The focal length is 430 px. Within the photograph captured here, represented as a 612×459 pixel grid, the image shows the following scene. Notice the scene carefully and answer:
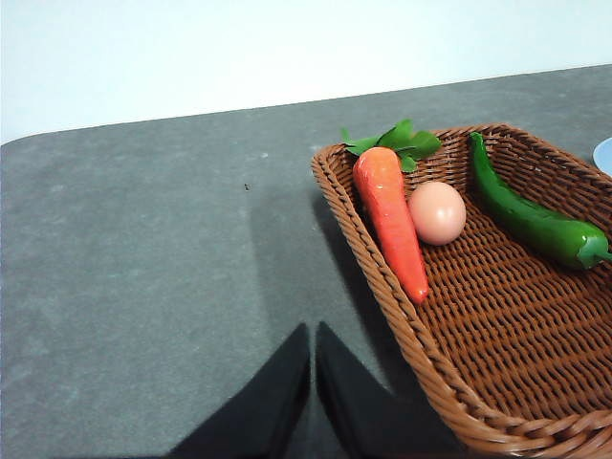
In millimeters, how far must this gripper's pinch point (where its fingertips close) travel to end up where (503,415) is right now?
87

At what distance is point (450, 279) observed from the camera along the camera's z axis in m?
0.31

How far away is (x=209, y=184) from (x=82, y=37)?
0.32 m

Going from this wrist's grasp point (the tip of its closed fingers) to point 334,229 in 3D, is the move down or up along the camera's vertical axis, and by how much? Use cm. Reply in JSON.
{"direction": "up", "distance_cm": 3.0}

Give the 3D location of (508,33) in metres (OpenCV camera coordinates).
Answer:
(0.324, -0.327, 0.726)

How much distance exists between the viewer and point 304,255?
36.5cm

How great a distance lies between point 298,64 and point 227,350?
0.53 m

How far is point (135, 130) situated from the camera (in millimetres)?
673

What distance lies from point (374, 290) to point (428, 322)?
0.227ft

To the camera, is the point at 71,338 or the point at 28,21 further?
the point at 28,21

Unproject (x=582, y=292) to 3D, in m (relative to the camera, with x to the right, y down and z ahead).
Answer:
(0.179, 0.041, 0.290)

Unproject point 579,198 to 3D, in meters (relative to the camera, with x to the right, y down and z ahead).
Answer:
(0.199, -0.024, 0.327)

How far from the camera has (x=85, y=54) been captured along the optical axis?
0.63 metres

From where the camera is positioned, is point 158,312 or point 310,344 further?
point 158,312

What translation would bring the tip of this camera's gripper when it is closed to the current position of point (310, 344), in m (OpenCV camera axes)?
(-0.003, 0.044, 0.156)

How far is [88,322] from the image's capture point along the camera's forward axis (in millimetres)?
315

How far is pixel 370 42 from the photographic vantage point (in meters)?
0.69

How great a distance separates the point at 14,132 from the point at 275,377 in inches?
29.69

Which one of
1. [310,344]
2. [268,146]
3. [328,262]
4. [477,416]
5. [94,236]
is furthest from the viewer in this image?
[268,146]

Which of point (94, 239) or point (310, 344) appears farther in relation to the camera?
point (94, 239)

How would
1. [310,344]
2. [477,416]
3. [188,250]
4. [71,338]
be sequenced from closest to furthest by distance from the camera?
[477,416] → [310,344] → [71,338] → [188,250]

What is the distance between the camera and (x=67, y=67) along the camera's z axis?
63.0 centimetres

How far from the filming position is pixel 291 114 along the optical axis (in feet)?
2.25

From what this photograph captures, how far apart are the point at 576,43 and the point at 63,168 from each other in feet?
2.75

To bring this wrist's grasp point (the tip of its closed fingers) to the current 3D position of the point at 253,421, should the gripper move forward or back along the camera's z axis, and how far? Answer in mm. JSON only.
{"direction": "back", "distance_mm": 49}

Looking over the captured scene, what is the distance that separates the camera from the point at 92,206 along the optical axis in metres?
0.47

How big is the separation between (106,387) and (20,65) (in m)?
0.56
